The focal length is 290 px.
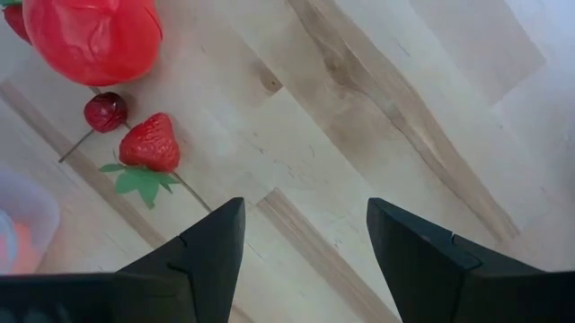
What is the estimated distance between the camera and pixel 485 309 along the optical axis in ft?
0.180

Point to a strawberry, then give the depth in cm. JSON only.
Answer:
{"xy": [147, 143], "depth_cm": 15.3}

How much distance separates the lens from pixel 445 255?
0.214ft

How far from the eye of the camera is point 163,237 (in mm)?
188

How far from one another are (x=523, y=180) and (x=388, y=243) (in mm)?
158

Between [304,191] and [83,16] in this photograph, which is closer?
[83,16]

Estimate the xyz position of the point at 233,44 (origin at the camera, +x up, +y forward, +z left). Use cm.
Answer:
(6.9, 17.2, 3.1)

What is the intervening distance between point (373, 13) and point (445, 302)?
161 millimetres

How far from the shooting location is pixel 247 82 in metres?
0.176

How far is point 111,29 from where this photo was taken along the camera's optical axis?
4.94 inches

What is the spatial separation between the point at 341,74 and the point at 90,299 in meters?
0.168

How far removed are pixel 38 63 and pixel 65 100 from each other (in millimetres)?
25

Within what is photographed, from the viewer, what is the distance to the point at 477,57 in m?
0.177

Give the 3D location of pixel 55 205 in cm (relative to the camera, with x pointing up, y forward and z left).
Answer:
(-2.8, 18.3, 14.6)

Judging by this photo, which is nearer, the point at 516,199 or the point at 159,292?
the point at 159,292

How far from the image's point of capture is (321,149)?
18.3cm

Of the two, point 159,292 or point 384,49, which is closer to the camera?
point 159,292

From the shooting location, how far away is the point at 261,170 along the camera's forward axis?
0.184 metres

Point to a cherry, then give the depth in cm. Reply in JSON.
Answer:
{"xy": [106, 111], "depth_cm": 15.9}
